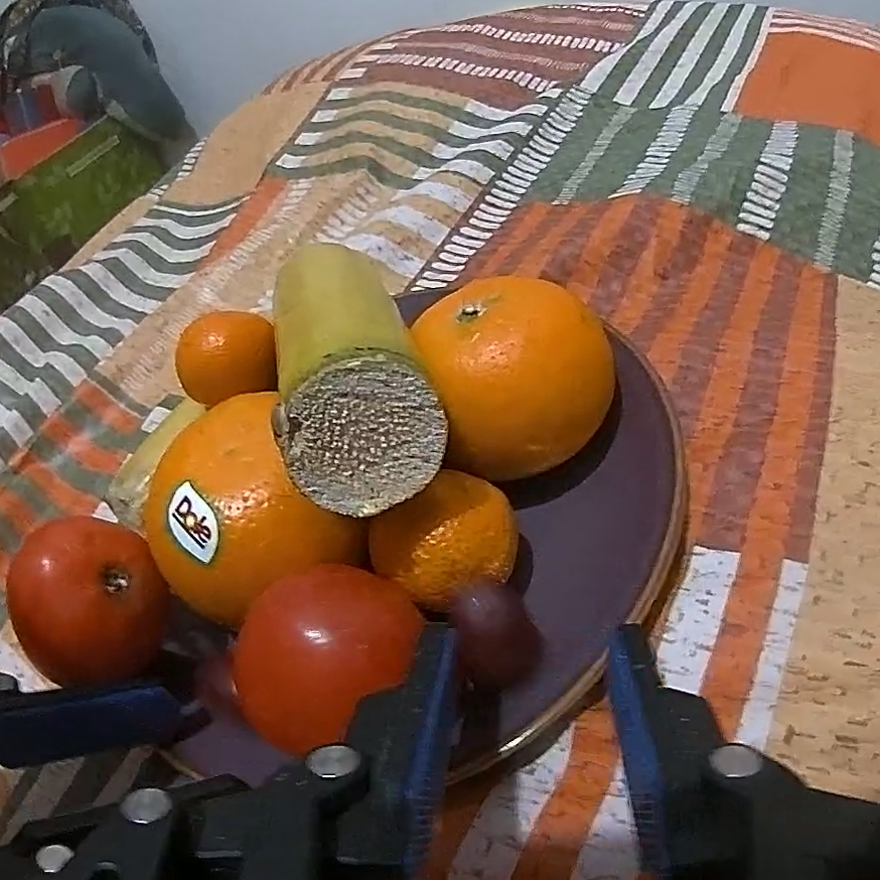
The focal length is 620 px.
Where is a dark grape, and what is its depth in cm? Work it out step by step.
Pixel: (495, 628)
Edge pixels: (484, 581), (508, 686)
Apparent size = √((508 − 484)² + (686 − 581)²) = 108 px
Real size ≈ 2.4 cm
Depth = focal length × real size / apparent size = 620 × 2.4 / 108 = 13.8 cm
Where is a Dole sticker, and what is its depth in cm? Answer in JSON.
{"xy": [192, 522], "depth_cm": 13.4}
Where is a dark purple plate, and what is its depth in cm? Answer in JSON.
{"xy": [616, 523], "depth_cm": 16.1}
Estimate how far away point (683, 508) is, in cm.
15.4
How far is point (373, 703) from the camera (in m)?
0.09
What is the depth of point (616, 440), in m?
0.18
